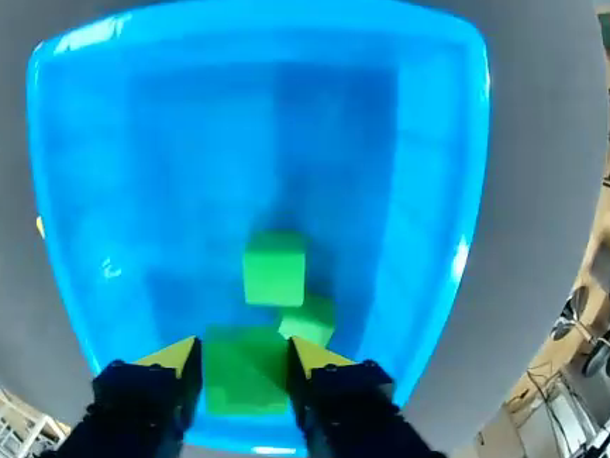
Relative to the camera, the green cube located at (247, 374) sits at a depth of 10.1 centimeters.
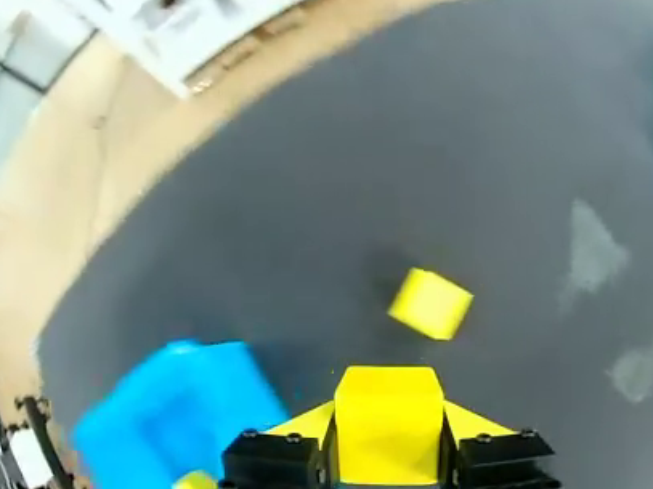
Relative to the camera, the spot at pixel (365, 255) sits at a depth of 22.0 centimeters.
